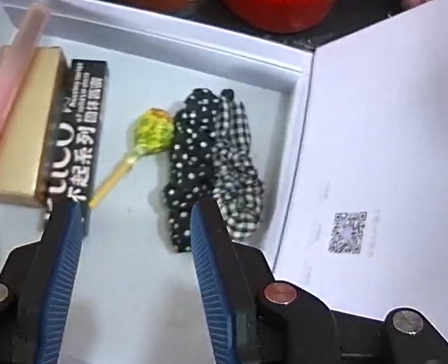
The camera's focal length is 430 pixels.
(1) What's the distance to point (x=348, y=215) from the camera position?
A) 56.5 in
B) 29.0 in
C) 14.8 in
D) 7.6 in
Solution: D) 7.6 in
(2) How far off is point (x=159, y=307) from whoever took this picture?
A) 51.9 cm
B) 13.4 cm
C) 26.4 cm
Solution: C) 26.4 cm
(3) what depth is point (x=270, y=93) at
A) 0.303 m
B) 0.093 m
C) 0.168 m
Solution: A) 0.303 m
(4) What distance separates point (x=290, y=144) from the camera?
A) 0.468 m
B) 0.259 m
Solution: B) 0.259 m
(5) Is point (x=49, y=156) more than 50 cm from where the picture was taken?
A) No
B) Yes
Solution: A) No
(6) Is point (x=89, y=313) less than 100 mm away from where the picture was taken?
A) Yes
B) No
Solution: B) No
